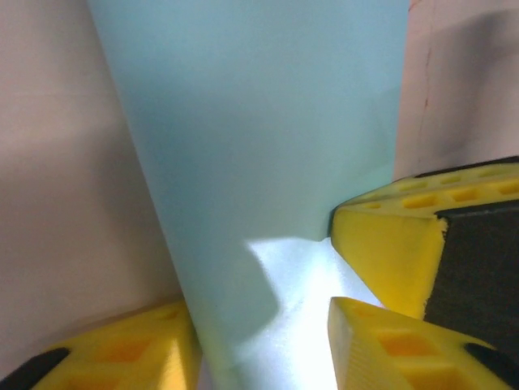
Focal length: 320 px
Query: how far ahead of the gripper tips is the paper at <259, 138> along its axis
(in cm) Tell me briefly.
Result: 1.2 centimeters or so.
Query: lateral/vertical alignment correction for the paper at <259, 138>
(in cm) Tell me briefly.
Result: Correction is 0.2 centimeters left and 4.9 centimeters up.
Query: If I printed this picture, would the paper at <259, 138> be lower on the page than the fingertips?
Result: No.
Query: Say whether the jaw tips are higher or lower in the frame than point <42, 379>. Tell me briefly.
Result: The jaw tips are higher in the frame.
